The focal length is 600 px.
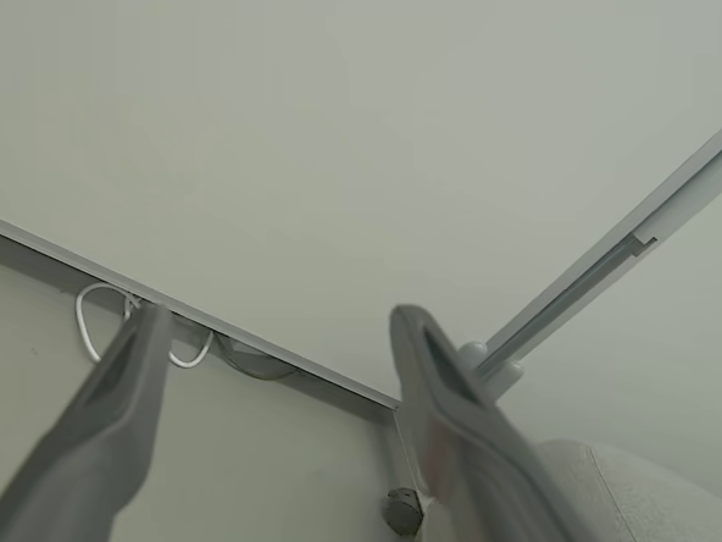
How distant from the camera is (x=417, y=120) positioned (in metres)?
0.690

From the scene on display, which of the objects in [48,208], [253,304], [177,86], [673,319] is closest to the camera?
[177,86]

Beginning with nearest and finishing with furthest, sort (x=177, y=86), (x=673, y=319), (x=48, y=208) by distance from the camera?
(x=177, y=86), (x=48, y=208), (x=673, y=319)

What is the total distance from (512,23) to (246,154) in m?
0.319

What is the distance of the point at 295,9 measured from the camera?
1.976 ft

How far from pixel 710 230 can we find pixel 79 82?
0.809m

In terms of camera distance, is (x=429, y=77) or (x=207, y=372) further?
(x=207, y=372)

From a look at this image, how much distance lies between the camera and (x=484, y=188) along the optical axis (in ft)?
2.473

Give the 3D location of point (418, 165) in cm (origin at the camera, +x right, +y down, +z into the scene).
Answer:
(6.9, -12.6, 72.3)

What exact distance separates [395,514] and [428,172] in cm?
49.2

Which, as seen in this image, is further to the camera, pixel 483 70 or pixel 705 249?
pixel 705 249

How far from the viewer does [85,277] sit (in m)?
0.823

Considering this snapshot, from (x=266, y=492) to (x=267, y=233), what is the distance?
13.11 inches

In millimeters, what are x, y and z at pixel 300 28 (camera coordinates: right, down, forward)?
(-62, -250, 612)

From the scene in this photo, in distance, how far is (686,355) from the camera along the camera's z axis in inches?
38.18

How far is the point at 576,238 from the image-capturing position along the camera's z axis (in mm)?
818

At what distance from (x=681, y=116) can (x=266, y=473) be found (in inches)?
26.59

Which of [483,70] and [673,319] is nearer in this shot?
[483,70]

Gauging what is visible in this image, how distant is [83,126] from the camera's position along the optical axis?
635 mm

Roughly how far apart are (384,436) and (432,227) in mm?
410

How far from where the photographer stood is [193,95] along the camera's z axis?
0.635m

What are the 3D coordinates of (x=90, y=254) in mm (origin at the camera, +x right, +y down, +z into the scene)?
(-344, -21, 729)

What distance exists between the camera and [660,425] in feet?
3.488
